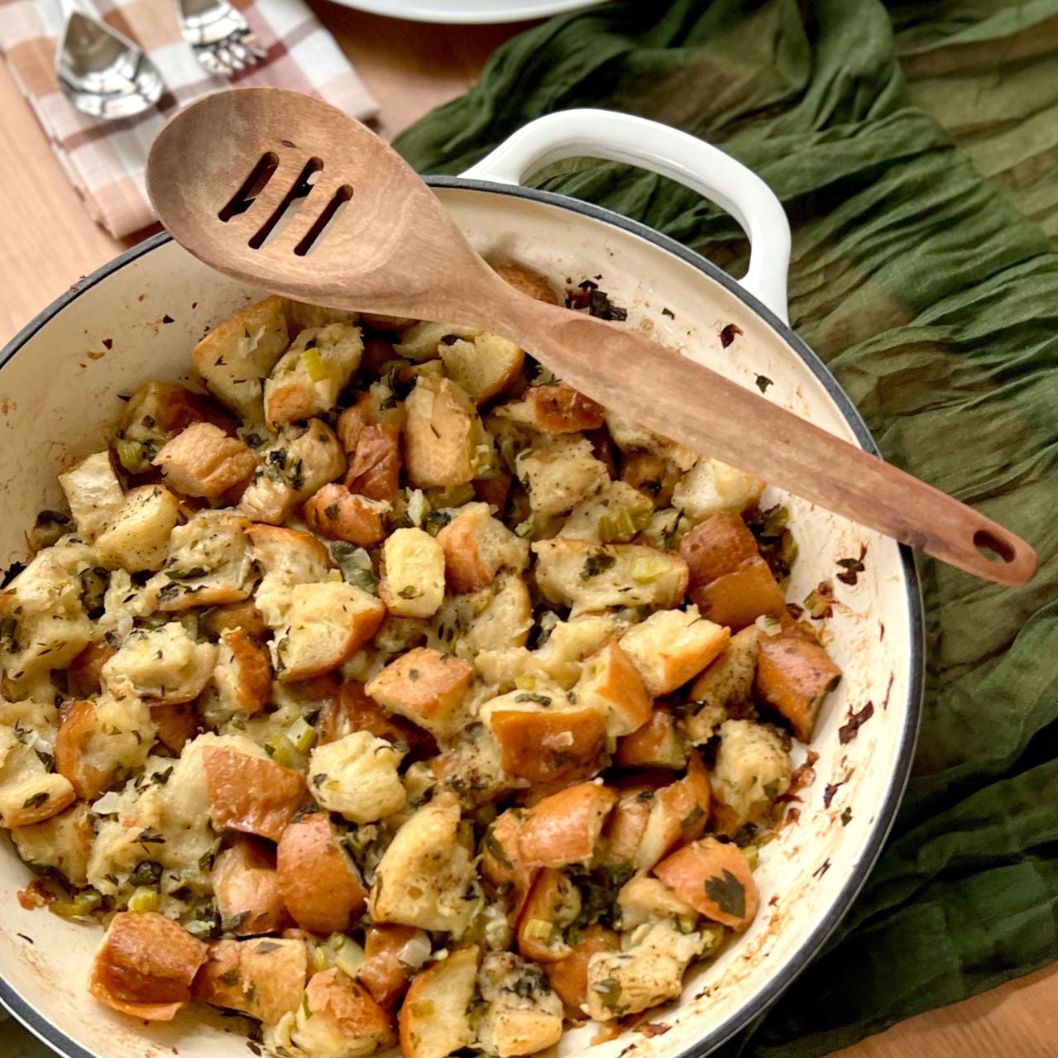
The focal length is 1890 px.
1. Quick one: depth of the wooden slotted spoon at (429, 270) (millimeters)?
About 595 millimeters.
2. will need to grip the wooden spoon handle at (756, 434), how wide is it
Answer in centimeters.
Roughly 2.1 centimeters.
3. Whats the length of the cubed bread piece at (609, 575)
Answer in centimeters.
around 5.0 centimeters
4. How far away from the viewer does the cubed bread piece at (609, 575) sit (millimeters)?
Around 621 millimeters.
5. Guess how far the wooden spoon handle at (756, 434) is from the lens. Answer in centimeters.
Roughly 55.8 centimeters from the viewpoint.
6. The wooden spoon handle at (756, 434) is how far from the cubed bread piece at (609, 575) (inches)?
Just about 3.3 inches.
